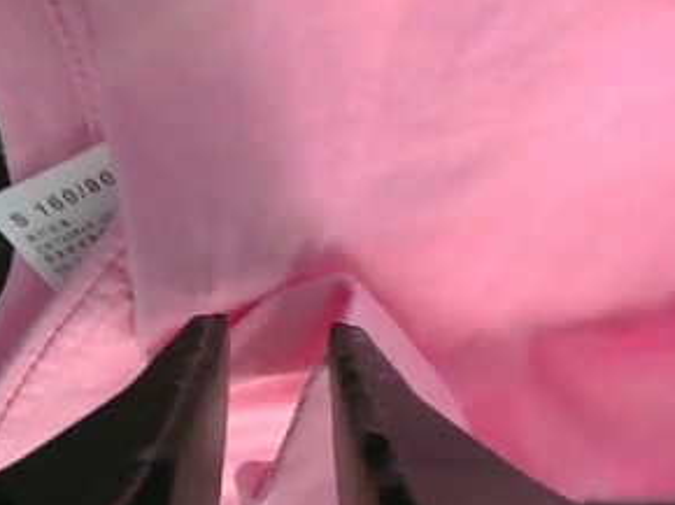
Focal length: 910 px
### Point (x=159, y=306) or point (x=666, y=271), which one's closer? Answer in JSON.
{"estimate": "point (x=159, y=306)"}

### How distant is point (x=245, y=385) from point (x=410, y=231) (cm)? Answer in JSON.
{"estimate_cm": 4.3}

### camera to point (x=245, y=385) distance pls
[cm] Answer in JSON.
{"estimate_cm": 17.3}

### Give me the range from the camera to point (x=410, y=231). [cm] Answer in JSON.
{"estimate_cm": 16.7}

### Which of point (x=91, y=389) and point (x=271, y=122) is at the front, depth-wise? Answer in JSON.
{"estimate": "point (x=271, y=122)"}

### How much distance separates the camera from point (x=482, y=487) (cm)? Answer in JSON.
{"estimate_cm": 8.1}

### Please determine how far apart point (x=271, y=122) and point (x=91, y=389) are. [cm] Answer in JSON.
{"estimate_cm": 6.3}

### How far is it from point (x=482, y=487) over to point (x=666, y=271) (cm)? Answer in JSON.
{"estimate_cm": 14.2}

